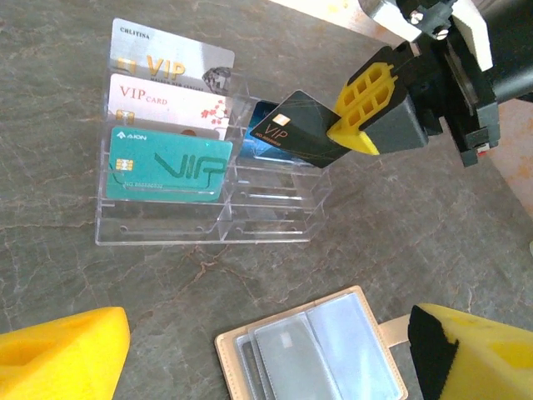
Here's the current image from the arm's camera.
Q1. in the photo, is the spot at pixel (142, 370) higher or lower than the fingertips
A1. lower

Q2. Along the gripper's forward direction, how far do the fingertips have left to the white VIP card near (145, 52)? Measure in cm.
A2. 17 centimeters

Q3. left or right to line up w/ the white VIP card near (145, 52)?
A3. left

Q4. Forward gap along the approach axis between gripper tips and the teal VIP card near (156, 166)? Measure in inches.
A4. 6 inches

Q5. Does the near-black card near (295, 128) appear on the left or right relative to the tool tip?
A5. right

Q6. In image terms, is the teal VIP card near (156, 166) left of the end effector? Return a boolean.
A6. true

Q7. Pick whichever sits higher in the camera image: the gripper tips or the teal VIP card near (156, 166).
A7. the teal VIP card near (156, 166)

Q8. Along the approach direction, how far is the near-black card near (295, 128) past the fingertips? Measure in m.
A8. 0.18 meters

